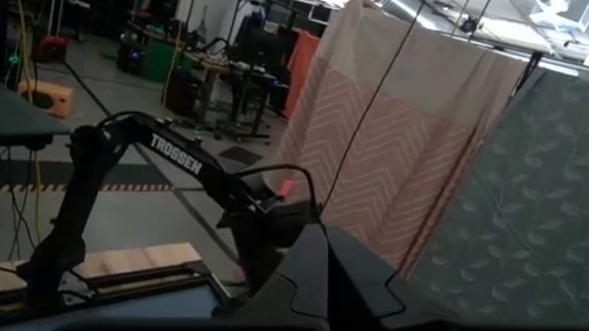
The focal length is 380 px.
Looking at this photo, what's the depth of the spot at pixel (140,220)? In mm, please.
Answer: 2604 mm
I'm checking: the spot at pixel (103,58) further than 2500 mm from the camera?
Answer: yes
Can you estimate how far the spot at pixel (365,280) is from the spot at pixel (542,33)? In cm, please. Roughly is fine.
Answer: 553 cm
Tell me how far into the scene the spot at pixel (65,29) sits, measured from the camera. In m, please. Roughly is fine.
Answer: 5.82 m
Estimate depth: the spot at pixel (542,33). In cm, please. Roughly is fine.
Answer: 450 cm
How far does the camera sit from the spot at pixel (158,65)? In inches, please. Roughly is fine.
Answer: 221 in
